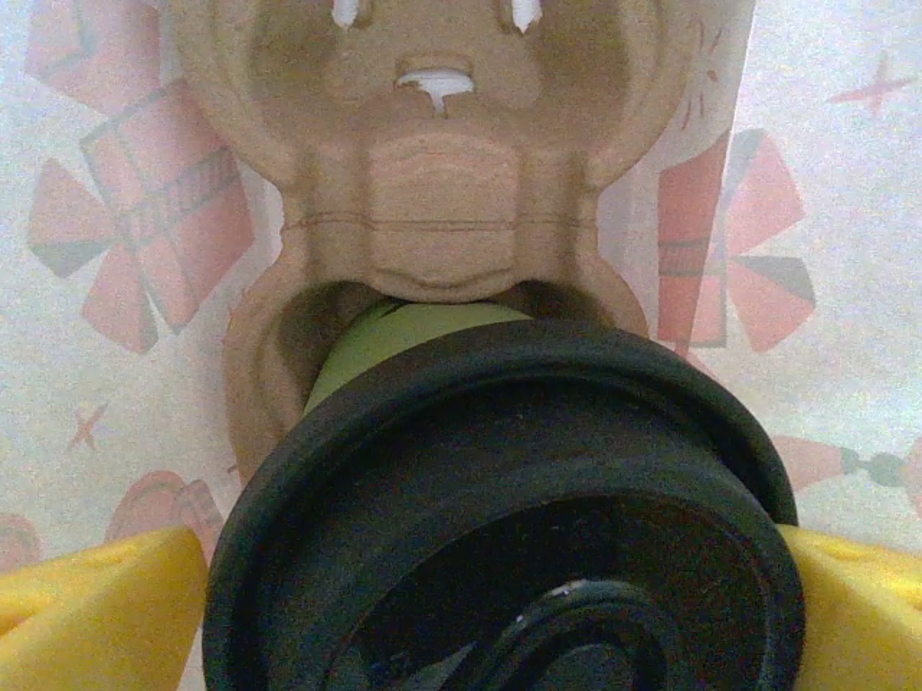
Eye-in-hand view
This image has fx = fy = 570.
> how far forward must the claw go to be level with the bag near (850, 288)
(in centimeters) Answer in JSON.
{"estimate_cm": 9.3}
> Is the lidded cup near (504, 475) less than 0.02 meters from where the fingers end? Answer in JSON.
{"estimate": false}
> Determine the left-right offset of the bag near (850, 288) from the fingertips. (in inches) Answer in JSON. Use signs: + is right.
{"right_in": 4.6}
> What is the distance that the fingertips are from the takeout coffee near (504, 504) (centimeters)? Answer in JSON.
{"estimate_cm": 3.3}
